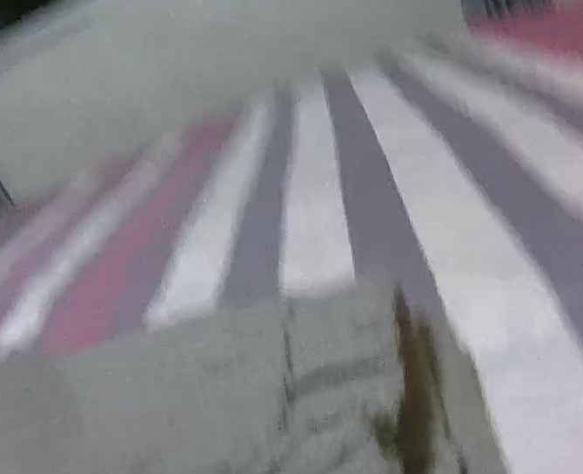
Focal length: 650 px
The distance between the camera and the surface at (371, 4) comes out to 202.8 cm.
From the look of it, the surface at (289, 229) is 59.5 cm from the camera.
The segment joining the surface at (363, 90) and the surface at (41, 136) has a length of 151.7 cm.
